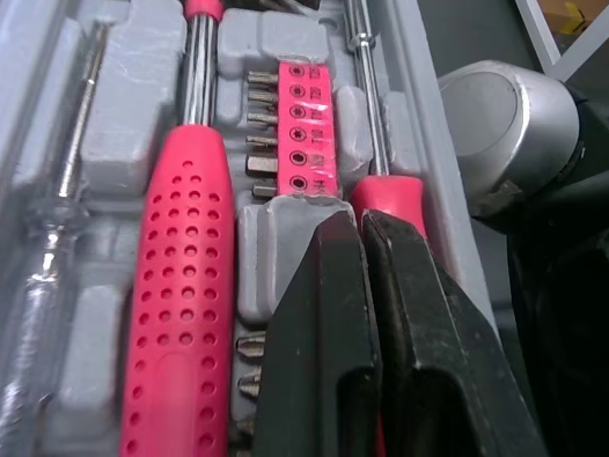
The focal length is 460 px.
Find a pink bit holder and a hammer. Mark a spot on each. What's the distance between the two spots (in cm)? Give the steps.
Pink bit holder: at (302, 120), depth ≈ 12.5 cm
Hammer: at (186, 249), depth ≈ 9.9 cm
Offset in the image plane ≈ 4.0 cm
Depth offset = 12.5 - 9.9 = 2.6 cm
Distance = √(offset in the image plane² + depth offset²) = √(4.0² + 2.6²) = 4.8 cm
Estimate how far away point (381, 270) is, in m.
0.072
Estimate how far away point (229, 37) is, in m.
0.135
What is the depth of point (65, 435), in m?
0.087
